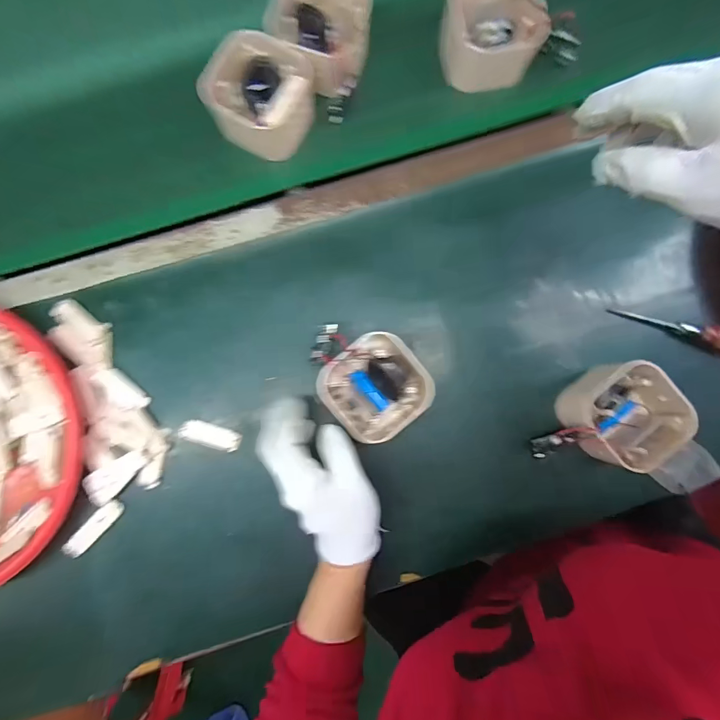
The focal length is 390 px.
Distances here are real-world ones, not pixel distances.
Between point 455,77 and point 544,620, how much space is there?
526 millimetres

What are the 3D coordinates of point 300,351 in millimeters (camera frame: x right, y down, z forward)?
(-64, -9, 422)

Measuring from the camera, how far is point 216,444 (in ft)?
1.352

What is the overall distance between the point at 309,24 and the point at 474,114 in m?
0.371

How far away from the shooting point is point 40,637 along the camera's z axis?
1.528 ft

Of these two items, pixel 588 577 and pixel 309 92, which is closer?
pixel 588 577

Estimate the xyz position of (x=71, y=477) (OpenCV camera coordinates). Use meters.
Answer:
(-0.282, 0.115, 0.387)

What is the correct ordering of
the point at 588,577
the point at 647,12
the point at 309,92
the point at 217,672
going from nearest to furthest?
the point at 588,577, the point at 309,92, the point at 647,12, the point at 217,672

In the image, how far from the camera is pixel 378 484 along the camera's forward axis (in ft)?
1.375

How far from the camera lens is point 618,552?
0.250 meters

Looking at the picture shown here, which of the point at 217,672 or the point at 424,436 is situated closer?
the point at 424,436

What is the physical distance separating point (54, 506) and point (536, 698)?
0.432 m

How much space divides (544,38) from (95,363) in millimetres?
575

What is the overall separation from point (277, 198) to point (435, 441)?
322 mm

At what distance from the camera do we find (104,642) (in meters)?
0.423

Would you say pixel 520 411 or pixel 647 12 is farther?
pixel 647 12

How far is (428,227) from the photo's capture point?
430mm

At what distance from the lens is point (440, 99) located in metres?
0.681

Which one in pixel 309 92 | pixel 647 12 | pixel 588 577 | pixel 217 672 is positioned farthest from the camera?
pixel 217 672

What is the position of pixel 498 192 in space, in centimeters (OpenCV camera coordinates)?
(14.4, -17.4, 41.1)

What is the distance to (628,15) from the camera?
1.859 feet

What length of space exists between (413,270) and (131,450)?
35.1cm

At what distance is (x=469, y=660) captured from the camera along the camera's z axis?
24.3cm
